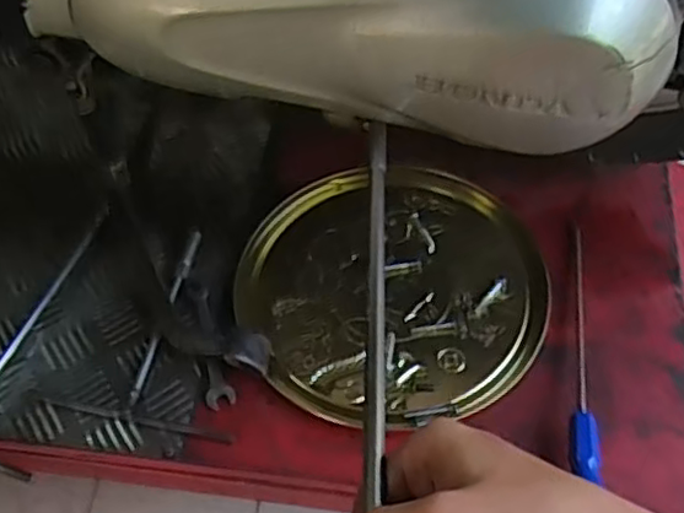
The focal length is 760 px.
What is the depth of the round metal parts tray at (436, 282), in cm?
65.4
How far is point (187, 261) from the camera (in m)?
0.678
